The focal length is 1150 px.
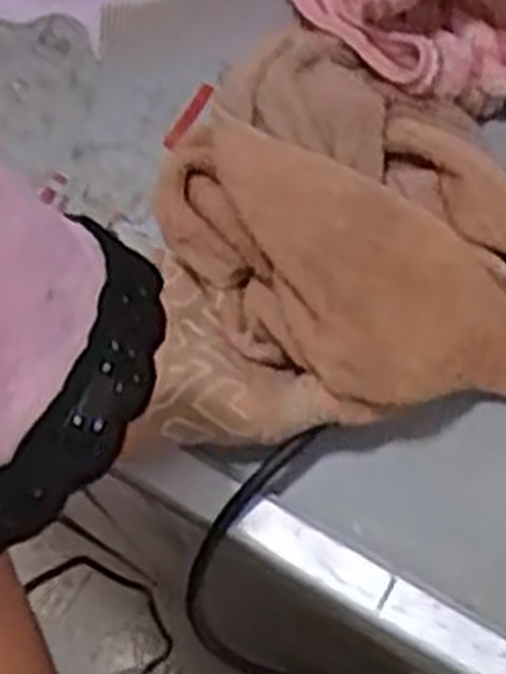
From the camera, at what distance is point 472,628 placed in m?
0.50

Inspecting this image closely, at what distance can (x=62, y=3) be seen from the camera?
0.61m

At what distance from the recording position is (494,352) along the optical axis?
1.708 feet

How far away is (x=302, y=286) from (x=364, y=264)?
0.03 m

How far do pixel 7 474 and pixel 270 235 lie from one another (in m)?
0.21

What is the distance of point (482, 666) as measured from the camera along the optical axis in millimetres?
494

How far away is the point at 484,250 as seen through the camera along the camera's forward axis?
51.8 centimetres

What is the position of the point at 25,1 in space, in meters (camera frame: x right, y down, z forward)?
(-0.118, -0.175, 0.612)

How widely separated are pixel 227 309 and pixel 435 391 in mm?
106

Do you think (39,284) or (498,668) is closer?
(39,284)

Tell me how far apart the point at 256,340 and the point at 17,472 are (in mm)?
214

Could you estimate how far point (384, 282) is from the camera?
507 millimetres

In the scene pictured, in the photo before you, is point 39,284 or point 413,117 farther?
point 413,117

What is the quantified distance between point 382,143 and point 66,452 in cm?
25.5

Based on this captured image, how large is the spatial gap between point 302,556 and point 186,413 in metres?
0.08

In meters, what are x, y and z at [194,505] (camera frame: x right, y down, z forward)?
(-0.026, 0.077, 0.527)

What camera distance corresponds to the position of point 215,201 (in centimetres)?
52.6

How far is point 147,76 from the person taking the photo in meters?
0.60

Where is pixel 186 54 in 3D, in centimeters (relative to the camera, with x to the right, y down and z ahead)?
(-3.4, -14.5, 59.7)

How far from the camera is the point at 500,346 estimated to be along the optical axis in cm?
52.0
